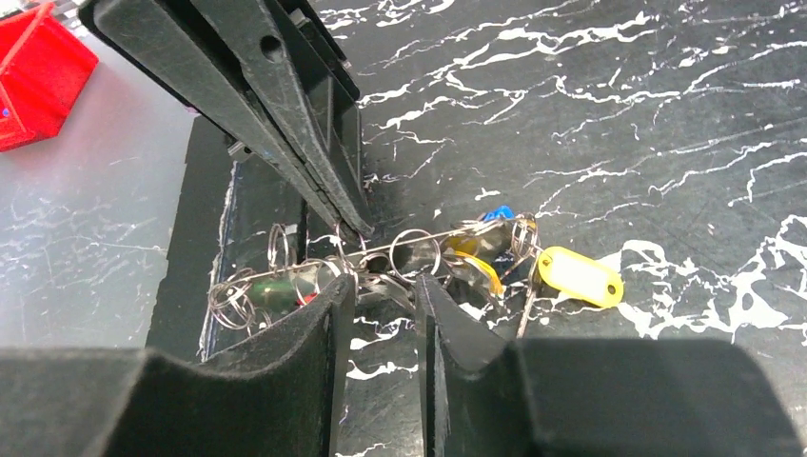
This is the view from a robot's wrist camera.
Measured sideways from the fingers, the position of the yellow tag seen at (570, 271) is 3.7 in right.
The camera sees the yellow tag seen at (570, 271) at a depth of 8.3 in.
